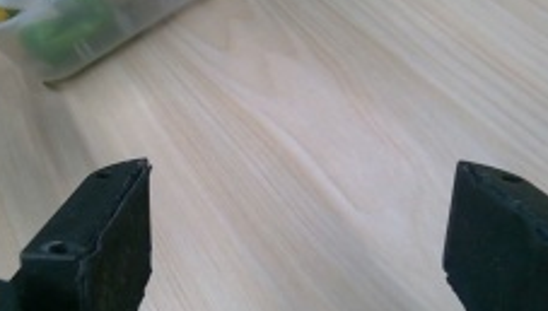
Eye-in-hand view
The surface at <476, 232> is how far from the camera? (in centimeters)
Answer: Estimated at 9.3 centimeters.
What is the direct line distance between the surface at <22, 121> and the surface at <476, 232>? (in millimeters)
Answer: Roughly 245 millimeters in a straight line.
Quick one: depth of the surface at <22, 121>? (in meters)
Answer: Close to 0.269 meters.
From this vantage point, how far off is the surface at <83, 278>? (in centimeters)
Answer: 6.5 centimeters or so.
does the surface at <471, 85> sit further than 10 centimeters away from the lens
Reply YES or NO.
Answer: YES
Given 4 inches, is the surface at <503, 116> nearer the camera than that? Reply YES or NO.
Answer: NO
